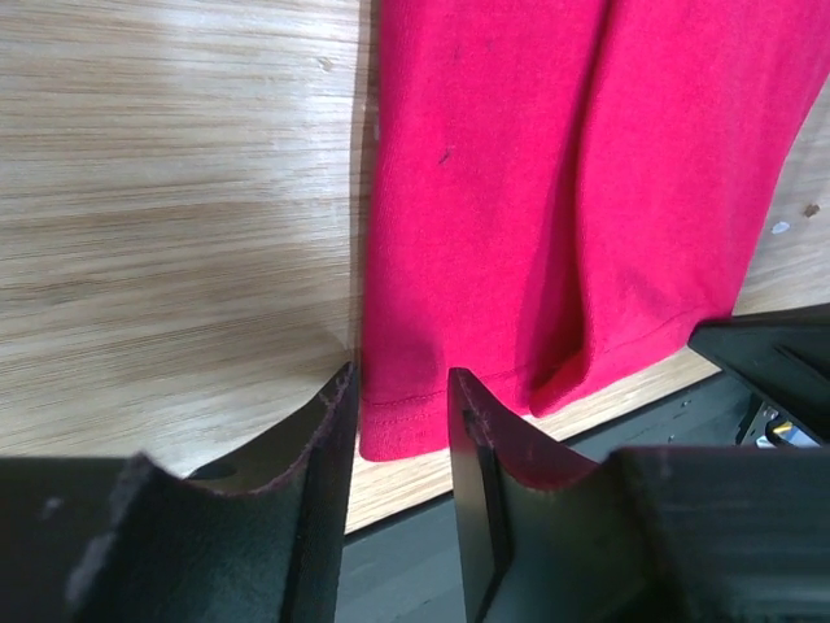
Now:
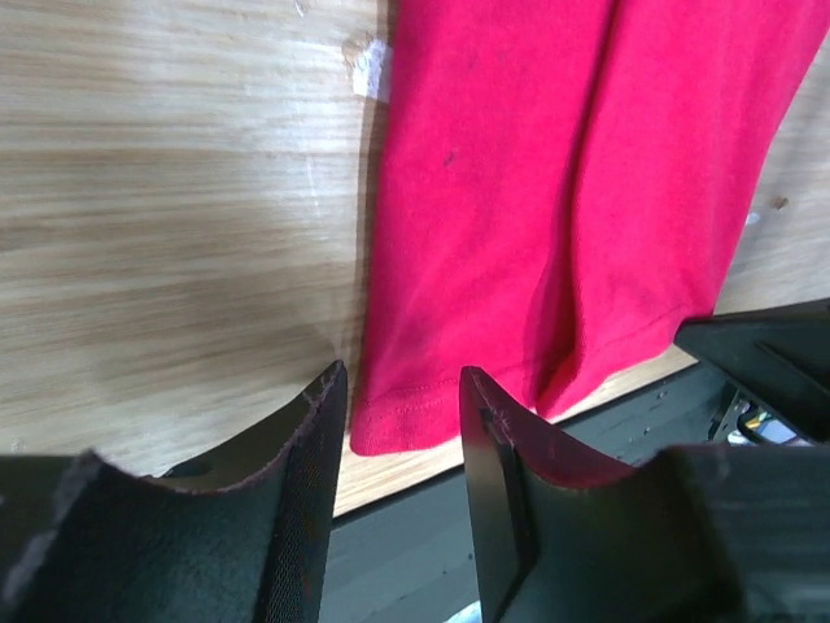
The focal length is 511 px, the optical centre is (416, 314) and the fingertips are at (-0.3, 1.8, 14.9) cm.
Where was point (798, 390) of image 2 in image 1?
[820, 395]
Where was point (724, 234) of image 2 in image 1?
[744, 231]
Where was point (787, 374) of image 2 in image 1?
[809, 379]
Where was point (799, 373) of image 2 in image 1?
[821, 378]
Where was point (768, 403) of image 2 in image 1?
[784, 407]
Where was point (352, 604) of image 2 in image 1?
[377, 608]
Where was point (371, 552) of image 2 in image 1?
[398, 559]
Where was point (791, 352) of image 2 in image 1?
[813, 357]
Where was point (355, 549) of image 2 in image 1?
[382, 556]
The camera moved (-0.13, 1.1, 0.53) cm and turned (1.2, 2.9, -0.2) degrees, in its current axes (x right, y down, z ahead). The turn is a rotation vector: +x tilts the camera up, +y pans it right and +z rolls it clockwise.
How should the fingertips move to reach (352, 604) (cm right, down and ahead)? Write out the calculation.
In image 1: (377, 608)
Lens distortion: small
With the camera's turn undone = (377, 608) rotated by (-1.2, -2.9, 0.2) degrees = (349, 624)
Disparity in y = 624 − 604 = 20 px
Pixels from centre = 624 − 314 = 310 px
Depth = (focal length × move down − pixels from centre × move ahead) ÷ disparity = (511 × 1.1 − 310 × 0.53) ÷ 20 = (562.1 − 164.3) ÷ 20 = 397.8 ÷ 20 = 19.9 cm
Right of the camera = (x − centre x) × depth ÷ focal length = (352 − 416) × 19.9 ÷ 511 = -2.5 cm
Down from the camera = (y − centre y) × depth ÷ focal length = (604 − 314) × 19.9 ÷ 511 = 11.3 cm
Offset = (right, down, depth) − fingertips = (-2.5, 11.3, 19.9) − (-0.3, 1.8, 14.9) = (-2.2, 9.5, 5.0) cm
Would the fingertips close on that exact spot? no
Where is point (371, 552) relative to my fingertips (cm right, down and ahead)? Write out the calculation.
In image 1: (398, 559)
Lens distortion: small
With the camera's turn undone = (398, 559) rotated by (-1.2, -2.9, 0.2) degrees = (371, 573)
Disparity in y = 573 − 552 = 21 px
Pixels from centre = 573 − 314 = 259 px
Depth = (focal length × move down − pixels from centre × move ahead) ÷ disparity = (511 × 1.1 − 259 × 0.53) ÷ 21 = (562.1 − 137.27) ÷ 21 = 424.83 ÷ 21 = 20.2 cm
Right of the camera = (x − centre x) × depth ÷ focal length = (371 − 416) × 20.2 ÷ 511 = -1.8 cm
Down from the camera = (y − centre y) × depth ÷ focal length = (552 − 314) × 20.2 ÷ 511 = 9.4 cm
Offset = (right, down, depth) − fingertips = (-1.8, 9.4, 20.2) − (-0.3, 1.8, 14.9) = (-1.5, 7.6, 5.3) cm
Would the fingertips close on that exact spot? no
